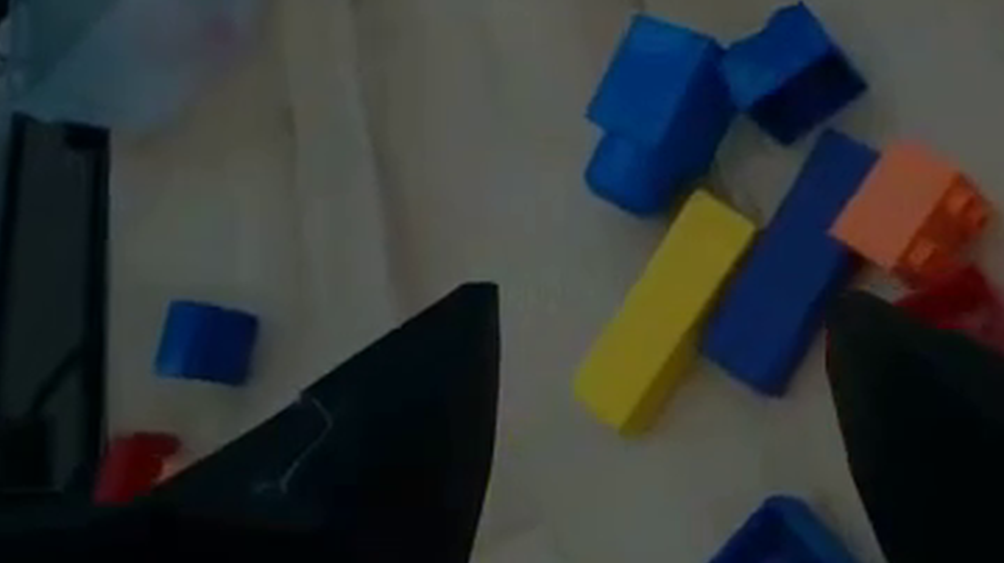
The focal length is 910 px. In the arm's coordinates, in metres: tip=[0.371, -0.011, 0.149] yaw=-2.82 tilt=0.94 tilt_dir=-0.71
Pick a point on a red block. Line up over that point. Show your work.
Red block: pixel (960, 305)
Going straight down, the gripper lands at: (985, 441)
Gap right in the picture ≈ 0.004 m
Gap up in the picture ≈ 0.029 m
Picture right, in the arm's axes = (cos(yaw), sin(yaw)) = (cos(-2.82), sin(-2.82)) = (-0.949, -0.316)
Picture up, in the arm's axes = (-sin(yaw), cos(yaw)) = (0.316, -0.949)
Move = gap right · picture right + gap up · picture up = 0.004 · (-0.949, -0.316) + 0.029 · (0.316, -0.949) = (0.005, -0.029) m
Goal = tip + move = (0.371, -0.011) + (0.005, -0.029) = (0.376, -0.040) m
Length of the move = √(0.005² + (-0.029)²) = 0.029 m
Lined up before moving (within 0.02 m)? 0.029 ≥ 0.02, so no
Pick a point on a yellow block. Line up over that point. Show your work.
Yellow block: pixel (645, 352)
Going straight down, the gripper lands at: (985, 441)
Gap right in the picture ≈ -0.088 m
Gap up in the picture ≈ 0.029 m
Picture right, in the arm's axes = (cos(yaw), sin(yaw)) = (cos(-2.82), sin(-2.82)) = (-0.949, -0.316)
Picture up, in the arm's axes = (-sin(yaw), cos(yaw)) = (0.316, -0.949)
Move = gap right · picture right + gap up · picture up = -0.088 · (-0.949, -0.316) + 0.029 · (0.316, -0.949) = (0.093, 0.000) m
Goal = tip + move = (0.371, -0.011) + (0.093, 0.000) = (0.464, -0.011) m
Length of the move = √(0.093² + 0.000²) = 0.093 m
Lined up before moving (within 0.02 m)? 0.093 ≥ 0.02, so no
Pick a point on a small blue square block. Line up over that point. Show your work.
Small blue square block: pixel (210, 333)
Going straight down, the gripper lands at: (985, 441)
Gap right in the picture ≈ -0.291 m
Gap up in the picture ≈ 0.058 m
Picture right, in the arm's axes = (cos(yaw), sin(yaw)) = (cos(-2.82), sin(-2.82)) = (-0.949, -0.316)
Picture up, in the arm's axes = (-sin(yaw), cos(yaw)) = (0.316, -0.949)
Move = gap right · picture right + gap up · picture up = -0.291 · (-0.949, -0.316) + 0.058 · (0.316, -0.949) = (0.294, 0.037) m
Goal = tip + move = (0.371, -0.011) + (0.294, 0.037) = (0.665, 0.026) m
Length of the move = √(0.294² + 0.037²) = 0.296 m
Lined up before moving (within 0.02 m)? 0.296 ≥ 0.02, so no
